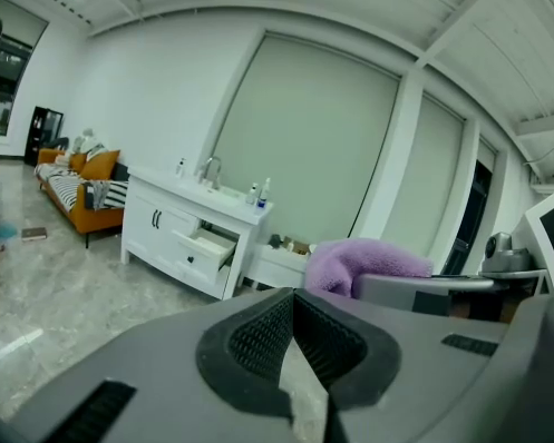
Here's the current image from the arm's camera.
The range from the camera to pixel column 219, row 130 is 1.45 m.
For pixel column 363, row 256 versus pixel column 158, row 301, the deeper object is pixel column 158, row 301.
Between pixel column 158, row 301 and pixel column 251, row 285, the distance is 0.79 m.
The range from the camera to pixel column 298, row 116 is 1.38 m.
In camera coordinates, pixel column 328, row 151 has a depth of 1.42 m.
